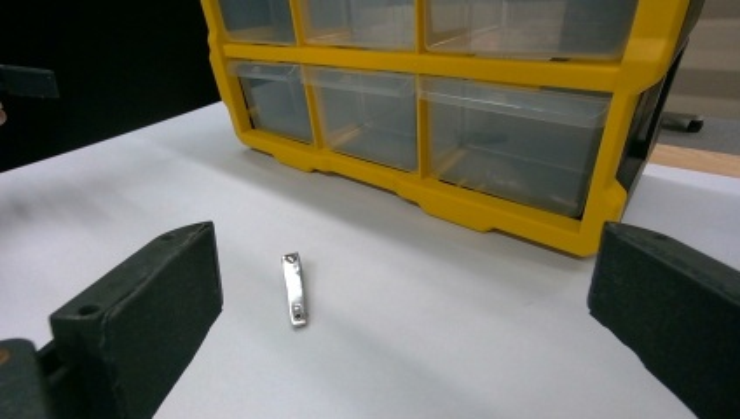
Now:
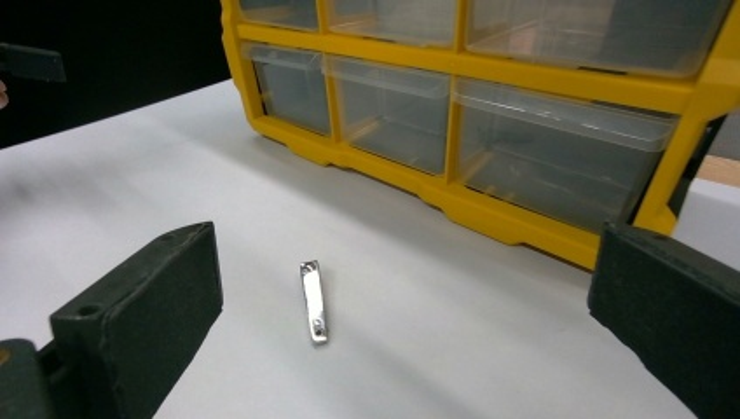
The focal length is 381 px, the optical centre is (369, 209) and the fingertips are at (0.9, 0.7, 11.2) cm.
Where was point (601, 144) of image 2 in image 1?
[550, 126]
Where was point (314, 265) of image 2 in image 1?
[295, 257]
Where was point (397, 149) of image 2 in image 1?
[376, 151]
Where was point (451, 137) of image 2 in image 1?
[420, 132]
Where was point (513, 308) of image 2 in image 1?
[484, 286]
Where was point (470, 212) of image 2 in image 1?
[444, 203]
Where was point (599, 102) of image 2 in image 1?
[545, 87]
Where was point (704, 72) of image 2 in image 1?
[625, 51]
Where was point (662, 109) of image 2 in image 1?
[596, 88]
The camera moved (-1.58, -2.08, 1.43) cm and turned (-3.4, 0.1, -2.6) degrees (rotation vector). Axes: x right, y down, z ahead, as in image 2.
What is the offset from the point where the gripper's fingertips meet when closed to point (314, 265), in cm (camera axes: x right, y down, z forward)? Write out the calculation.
Match in image 1: (295, 257)
Lens distortion: small
With the camera's turn undone = (295, 257) rotated by (3.4, -0.1, 2.6) degrees = (293, 231)
Parallax in y = 231 − 265 = -34 px
Pixels from centre = 231 − 209 = 22 px
Depth = (focal length × move down − pixels from centre × move ahead) / parallax = (381 × (-2.08) − 22 × 1.43) / (-34) = (-792.48 − 31.46) / (-34) = -823.94 / (-34) = 24.2 cm
Right of the camera = (x − centre x) × depth / focal length = (314 − 369) × 24.2 / 381 = -3.5 cm
Down from the camera = (y − centre y) × depth / focal length = (265 − 209) × 24.2 / 381 = 3.6 cm
From the fingertips = (right, down, depth) − fingertips = (-3.5, 3.6, 24.2) − (0.9, 0.7, 11.2) = (-4.4, 2.9, 13.0) cm
Between the fingers? no
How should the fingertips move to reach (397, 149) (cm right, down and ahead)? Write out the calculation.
Match in image 1: (376, 151)
Lens distortion: small
With the camera's turn undone = (376, 151) rotated by (3.4, -0.1, 2.6) degrees = (379, 128)
Parallax in y = 128 − 149 = -21 px
Pixels from centre = 128 − 209 = -81 px
Depth = (focal length × move down − pixels from centre × move ahead) / parallax = (381 × (-2.08) − (-81) × 1.43) / (-21) = (-792.48 − (-115.83)) / (-21) = -676.65 / (-21) = 32.2 cm
Right of the camera = (x − centre x) × depth / focal length = (397 − 369) × 32.2 / 381 = 2.4 cm
Down from the camera = (y − centre y) × depth / focal length = (149 − 209) × 32.2 / 381 = -5.1 cm
From the fingertips = (right, down, depth) − fingertips = (2.4, -5.1, 32.2) − (0.9, 0.7, 11.2) = (1.5, -5.8, 21.0) cm
Between the fingers? no
